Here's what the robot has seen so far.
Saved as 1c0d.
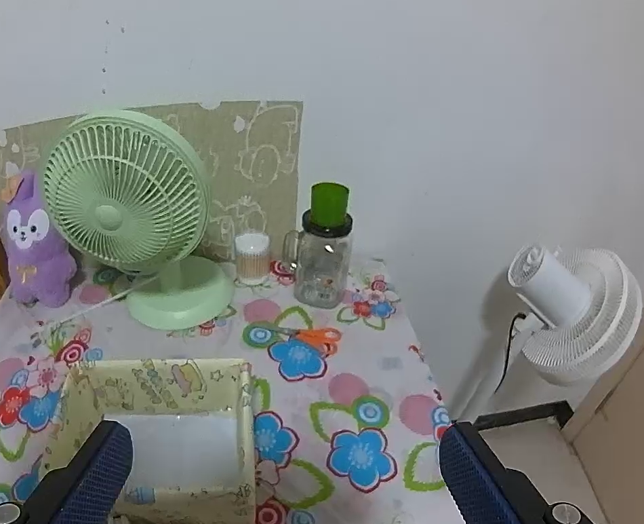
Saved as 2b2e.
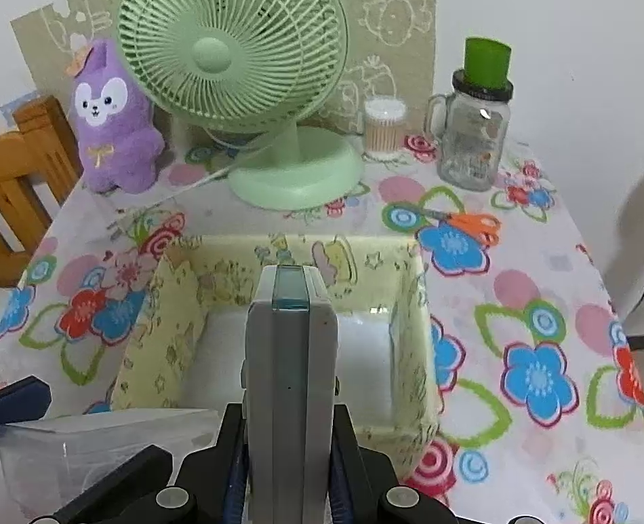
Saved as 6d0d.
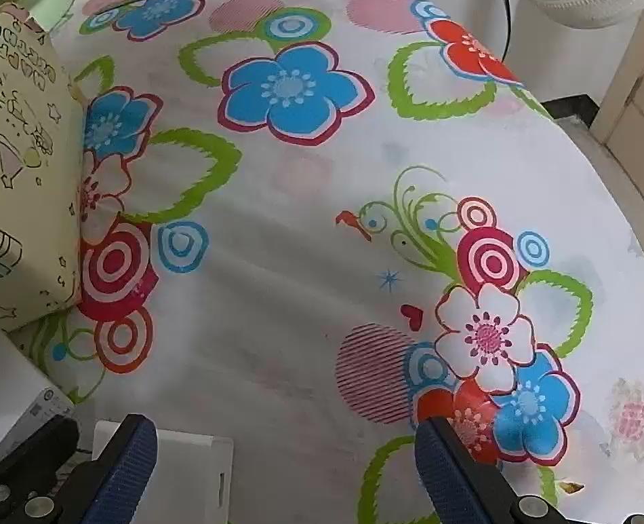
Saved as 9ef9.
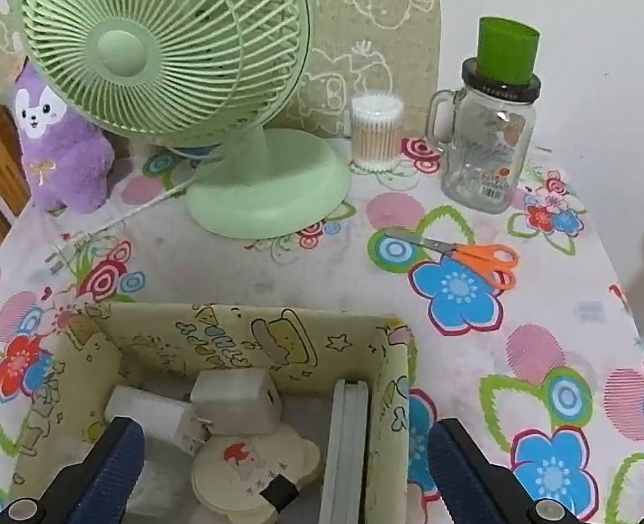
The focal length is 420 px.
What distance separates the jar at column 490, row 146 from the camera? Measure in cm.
34.4 centimetres
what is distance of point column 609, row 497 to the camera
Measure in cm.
21.1 centimetres
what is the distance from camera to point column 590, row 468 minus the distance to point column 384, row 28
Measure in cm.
-17.4 centimetres
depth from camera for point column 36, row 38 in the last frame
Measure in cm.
21.1 centimetres
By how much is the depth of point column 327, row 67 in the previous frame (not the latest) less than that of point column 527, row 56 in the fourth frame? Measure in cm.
6.5 centimetres
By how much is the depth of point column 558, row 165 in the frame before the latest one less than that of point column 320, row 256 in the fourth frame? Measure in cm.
19.3 centimetres
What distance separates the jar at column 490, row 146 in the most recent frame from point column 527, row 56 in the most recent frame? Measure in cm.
9.1 centimetres
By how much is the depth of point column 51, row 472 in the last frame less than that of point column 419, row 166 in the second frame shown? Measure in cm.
36.8 centimetres
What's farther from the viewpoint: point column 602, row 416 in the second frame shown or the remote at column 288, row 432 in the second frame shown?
point column 602, row 416 in the second frame shown
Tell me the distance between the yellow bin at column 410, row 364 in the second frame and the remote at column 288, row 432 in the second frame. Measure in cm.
18.4 centimetres
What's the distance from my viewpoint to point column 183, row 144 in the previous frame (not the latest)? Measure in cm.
20.2 centimetres
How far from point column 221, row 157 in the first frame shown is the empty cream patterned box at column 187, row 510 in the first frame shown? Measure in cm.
50.9 centimetres
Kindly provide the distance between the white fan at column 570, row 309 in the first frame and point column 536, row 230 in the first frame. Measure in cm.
20.9 centimetres
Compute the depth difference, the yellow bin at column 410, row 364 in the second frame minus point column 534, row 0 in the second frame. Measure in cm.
-17.6 centimetres
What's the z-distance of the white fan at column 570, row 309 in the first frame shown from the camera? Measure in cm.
67.7 centimetres
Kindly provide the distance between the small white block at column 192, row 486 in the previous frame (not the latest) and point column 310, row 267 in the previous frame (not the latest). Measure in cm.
9.3 centimetres
